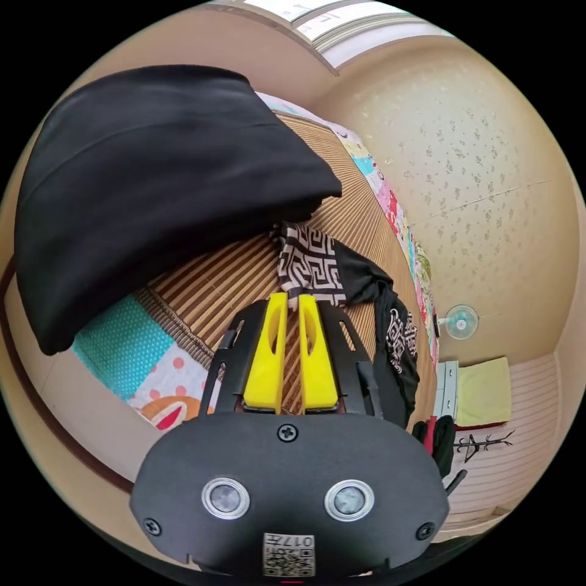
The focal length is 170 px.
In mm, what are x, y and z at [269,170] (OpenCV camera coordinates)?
(-30, -140, 158)

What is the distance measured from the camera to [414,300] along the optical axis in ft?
2.526

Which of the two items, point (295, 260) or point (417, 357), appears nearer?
point (295, 260)

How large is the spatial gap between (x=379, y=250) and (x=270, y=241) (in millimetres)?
433

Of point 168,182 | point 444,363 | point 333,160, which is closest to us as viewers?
point 168,182

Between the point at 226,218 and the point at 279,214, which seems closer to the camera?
the point at 226,218

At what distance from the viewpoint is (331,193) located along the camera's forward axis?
0.708 feet

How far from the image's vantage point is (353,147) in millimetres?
734

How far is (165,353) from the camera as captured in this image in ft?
0.365

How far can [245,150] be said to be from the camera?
142 millimetres

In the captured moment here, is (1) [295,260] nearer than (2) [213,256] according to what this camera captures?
No

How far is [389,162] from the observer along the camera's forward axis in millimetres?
1025

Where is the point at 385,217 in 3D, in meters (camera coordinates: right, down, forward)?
(0.428, -0.390, 0.713)

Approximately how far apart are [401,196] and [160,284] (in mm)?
1676

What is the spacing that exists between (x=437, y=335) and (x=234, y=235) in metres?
2.014

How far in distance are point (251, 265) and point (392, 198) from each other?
4.488ft

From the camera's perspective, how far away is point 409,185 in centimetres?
106.0

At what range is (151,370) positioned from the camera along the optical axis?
0.336ft

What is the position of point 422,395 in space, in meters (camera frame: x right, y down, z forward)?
(0.691, 0.530, 0.704)

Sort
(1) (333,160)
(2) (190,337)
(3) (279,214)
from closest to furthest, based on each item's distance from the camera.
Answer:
(2) (190,337), (3) (279,214), (1) (333,160)

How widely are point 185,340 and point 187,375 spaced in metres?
0.029

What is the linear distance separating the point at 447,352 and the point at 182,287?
9.429ft

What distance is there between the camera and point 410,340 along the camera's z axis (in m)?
0.504
